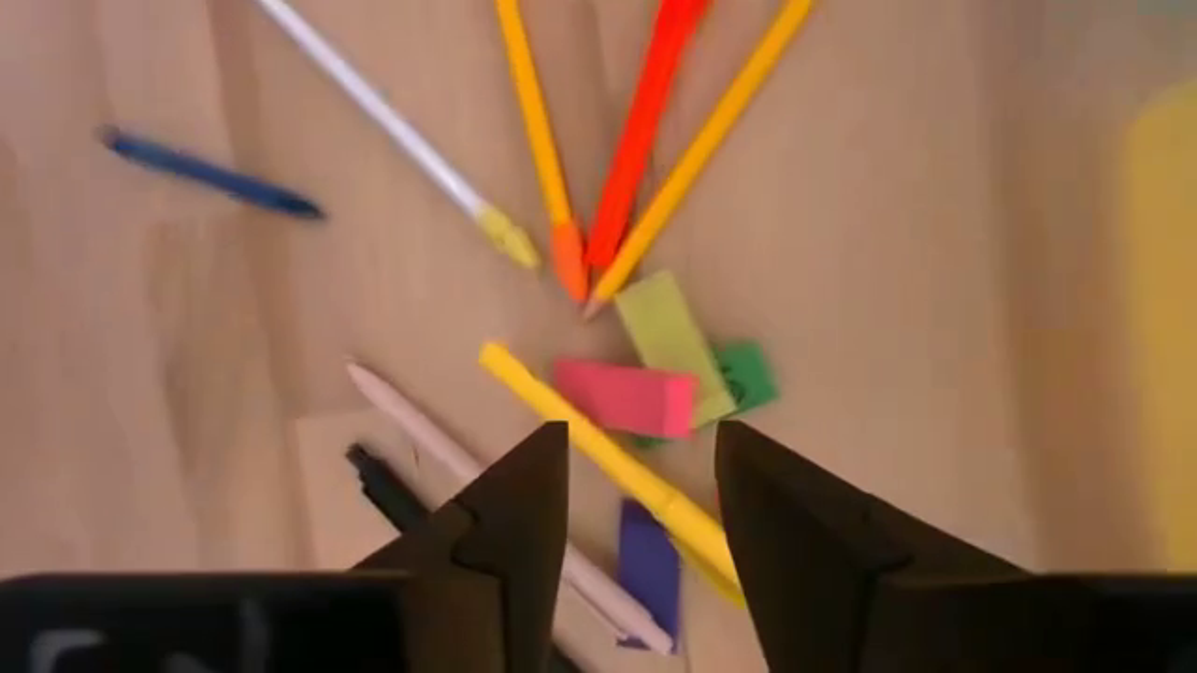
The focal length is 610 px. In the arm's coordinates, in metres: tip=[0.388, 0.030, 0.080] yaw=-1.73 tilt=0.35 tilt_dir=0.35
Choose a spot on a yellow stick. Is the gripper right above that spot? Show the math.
Yellow stick: pixel (599, 458)
Going straight down, the gripper lands at: (671, 388)
Error right in the picture ≈ -0.022 m
Error up in the picture ≈ -0.025 m
Picture right, in the arm's axes = (cos(yaw), sin(yaw)) = (cos(-1.73), sin(-1.73)) = (-0.159, -0.987)
Picture up, in the arm's axes = (-sin(yaw), cos(yaw)) = (0.987, -0.159)
Move = error right × picture right + error up × picture up = -0.022 × (-0.159, -0.987) + (-0.025) × (0.987, -0.159) = (-0.021, 0.026) m
New position = tip + move = (0.388, 0.030) + (-0.021, 0.026) = (0.367, 0.056) m
Distance to move = √((-0.021)² + 0.026²) = 0.033 m
Lined up (within 0.02 m)? 0.033 ≥ 0.02, so no
